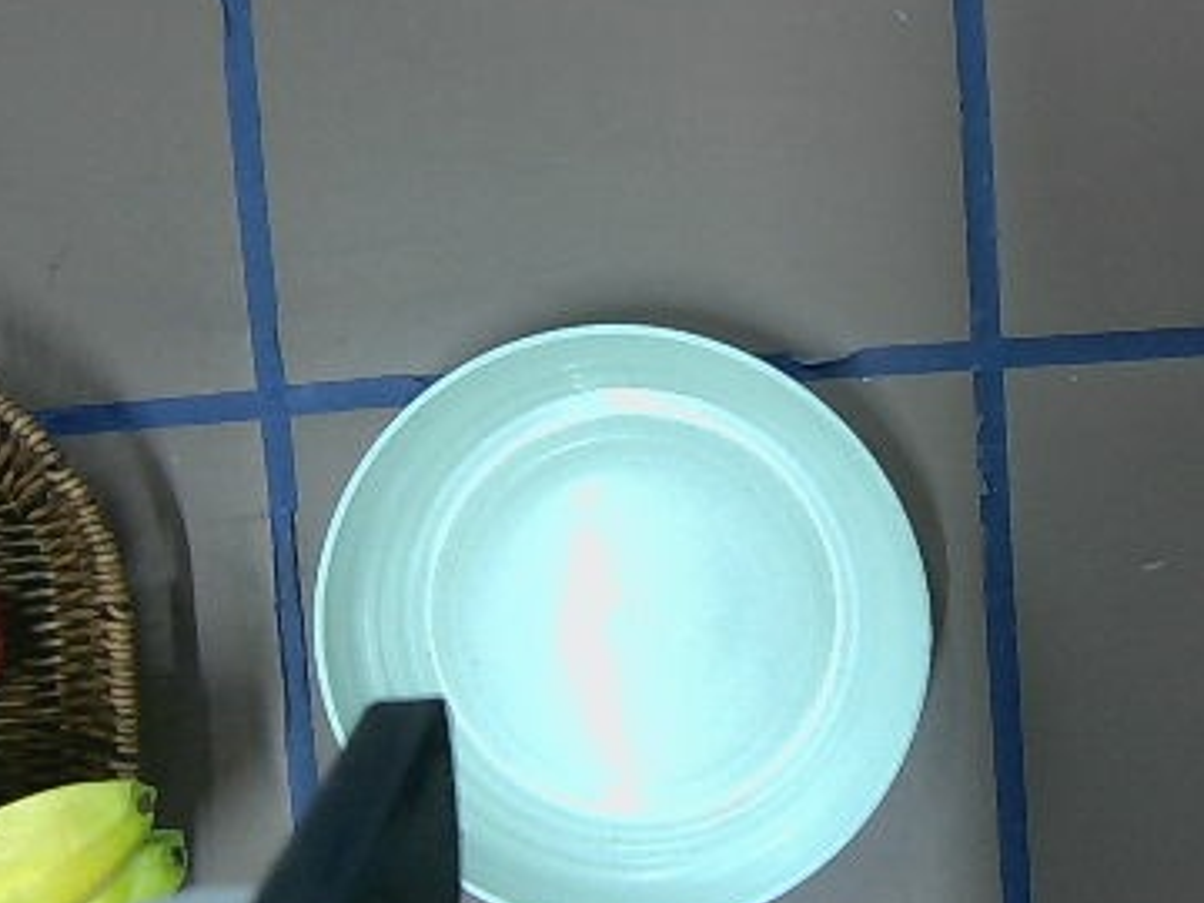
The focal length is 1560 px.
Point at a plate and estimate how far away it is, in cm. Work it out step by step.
Position in the image: (623, 543)
Edges: (430, 393), (832, 858)
Span in pixels = √((832 − 430)² + (858 − 393)²) = 615 px
Actual span ≈ 19.8 cm
Depth = focal length × actual span ÷ span in pixels = 1560 × 19.8 ÷ 615 = 50.2 cm
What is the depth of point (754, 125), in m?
0.510
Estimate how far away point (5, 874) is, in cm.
43.6
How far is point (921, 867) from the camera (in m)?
0.525
